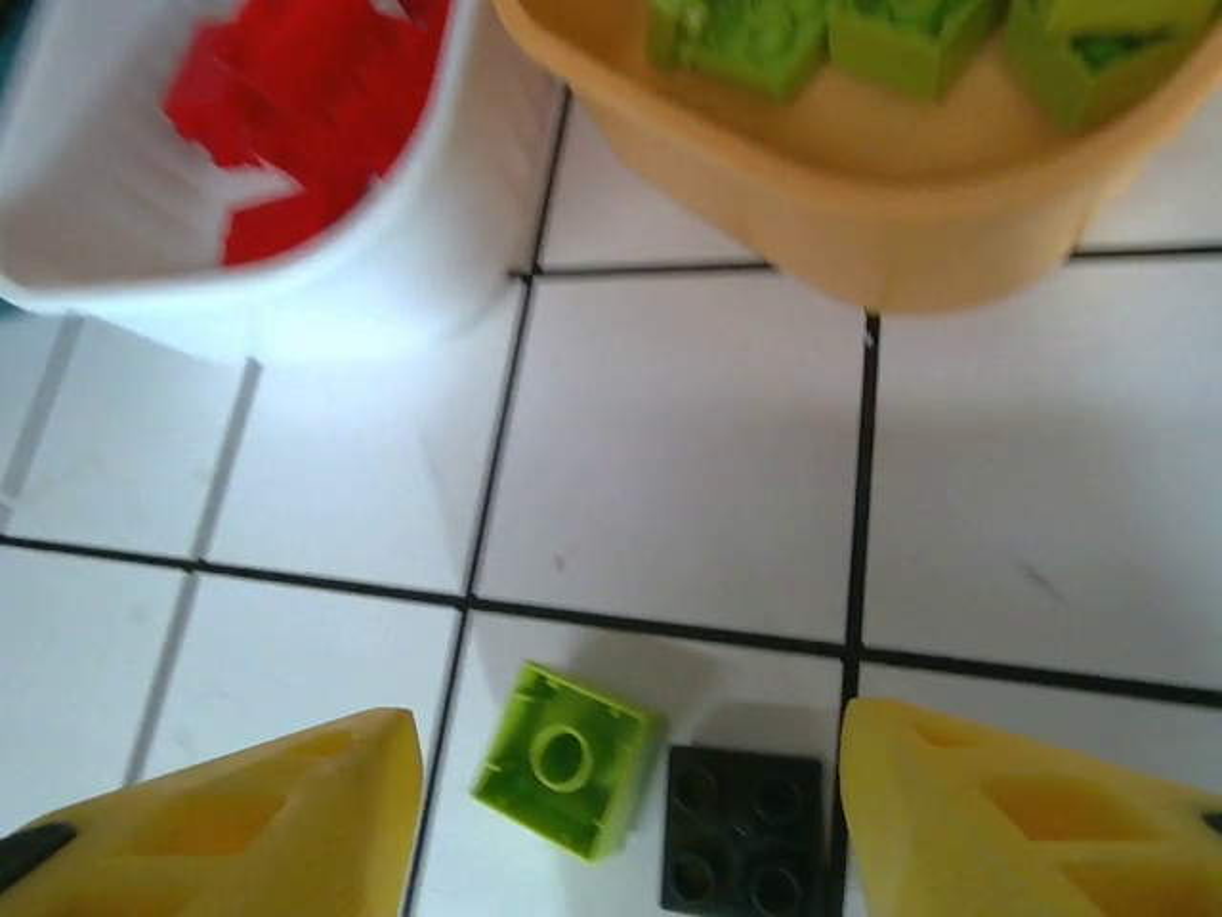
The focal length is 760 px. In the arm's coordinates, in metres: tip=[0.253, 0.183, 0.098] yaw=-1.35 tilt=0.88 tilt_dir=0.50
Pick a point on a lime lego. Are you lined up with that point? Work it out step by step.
Lime lego: pixel (564, 759)
Where the gripper would land if it went straight down: (733, 748)
Gap right in the image ≈ -0.037 m
Gap up in the image ≈ -0.002 m
Image right, in the arm's axes = (cos(yaw), sin(yaw)) = (cos(-1.35), sin(-1.35)) = (0.219, -0.976)
Image up, in the arm's axes = (-sin(yaw), cos(yaw)) = (0.976, 0.219)
Move = gap right * image right + gap up * image up = -0.037 * (0.219, -0.976) + (-0.002) * (0.976, 0.219) = (-0.010, 0.036) m
Goal = tip + move = (0.253, 0.183) + (-0.010, 0.036) = (0.243, 0.219) m
Distance to move = sqrt((-0.010)^2 + 0.036^2) = 0.037 m
Lined up (within 0.02 m)? 0.037 >= 0.02, so no
